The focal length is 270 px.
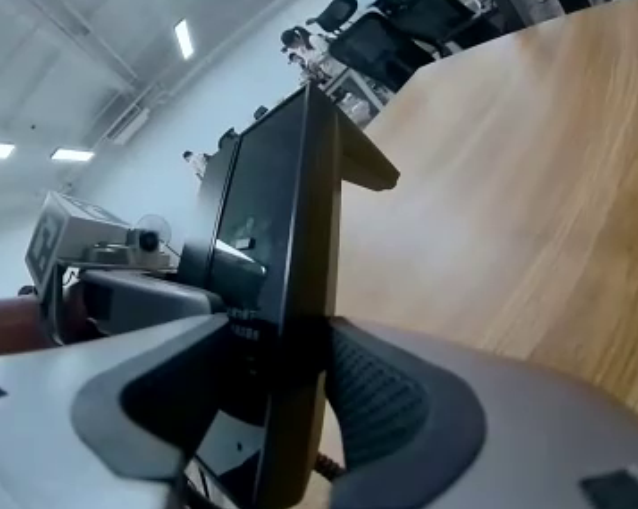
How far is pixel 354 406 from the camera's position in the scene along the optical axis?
0.306 feet

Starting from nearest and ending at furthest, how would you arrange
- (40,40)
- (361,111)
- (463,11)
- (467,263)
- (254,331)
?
(254,331)
(467,263)
(463,11)
(40,40)
(361,111)

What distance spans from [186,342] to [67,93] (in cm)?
438.5

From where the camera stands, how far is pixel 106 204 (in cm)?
401.6

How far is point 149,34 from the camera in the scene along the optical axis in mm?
2628

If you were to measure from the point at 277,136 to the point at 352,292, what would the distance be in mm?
251

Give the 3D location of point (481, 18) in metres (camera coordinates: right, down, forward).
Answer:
(0.900, -1.116, 0.960)

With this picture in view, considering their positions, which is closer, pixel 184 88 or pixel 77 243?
pixel 77 243

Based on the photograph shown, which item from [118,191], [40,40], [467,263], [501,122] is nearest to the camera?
[467,263]

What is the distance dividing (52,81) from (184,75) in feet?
8.500

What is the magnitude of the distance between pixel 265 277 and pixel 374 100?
9.508 feet

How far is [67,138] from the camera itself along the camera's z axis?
2.857 m

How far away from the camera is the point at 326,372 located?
0.112m

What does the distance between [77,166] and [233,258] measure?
5.852m

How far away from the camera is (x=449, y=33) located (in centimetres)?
109.1

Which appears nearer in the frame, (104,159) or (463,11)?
(463,11)

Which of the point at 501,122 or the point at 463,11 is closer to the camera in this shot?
the point at 501,122

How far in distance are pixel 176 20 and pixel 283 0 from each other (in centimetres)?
258.0

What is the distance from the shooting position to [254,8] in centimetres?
378.8

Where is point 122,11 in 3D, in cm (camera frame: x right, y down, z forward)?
(-239.6, -289.0, 187.9)

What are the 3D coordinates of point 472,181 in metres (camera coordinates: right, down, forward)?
(0.185, -0.078, 0.298)

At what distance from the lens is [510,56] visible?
14.28 inches

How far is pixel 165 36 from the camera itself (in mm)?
2935
